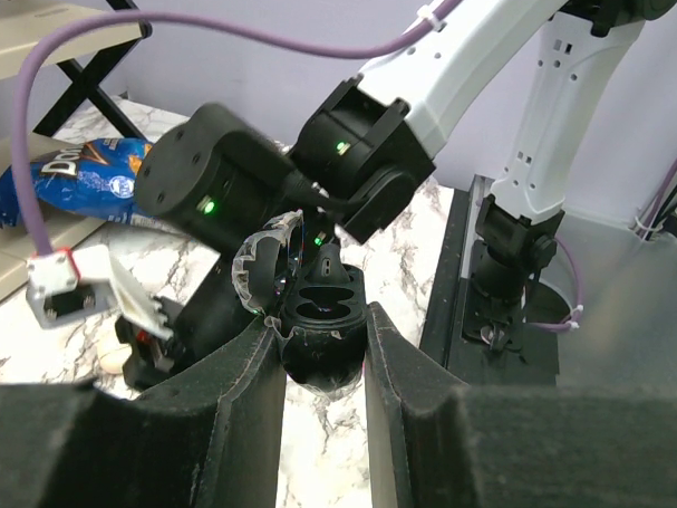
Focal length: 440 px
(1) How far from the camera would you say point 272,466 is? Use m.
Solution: roughly 0.113 m
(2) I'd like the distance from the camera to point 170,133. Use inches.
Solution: roughly 9.4 in
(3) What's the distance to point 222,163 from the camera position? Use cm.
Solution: roughly 21.8 cm
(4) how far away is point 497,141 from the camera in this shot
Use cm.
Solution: roughly 75.8 cm
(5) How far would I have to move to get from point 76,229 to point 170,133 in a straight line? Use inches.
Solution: roughly 14.8 in
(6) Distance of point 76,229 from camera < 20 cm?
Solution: no
